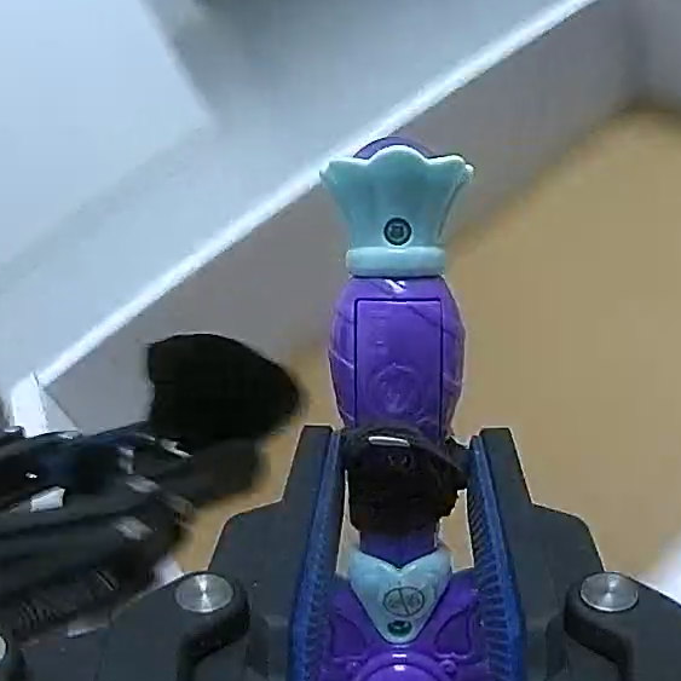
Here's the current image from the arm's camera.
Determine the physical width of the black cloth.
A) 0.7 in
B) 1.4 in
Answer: B
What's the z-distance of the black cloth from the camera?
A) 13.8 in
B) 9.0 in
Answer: B
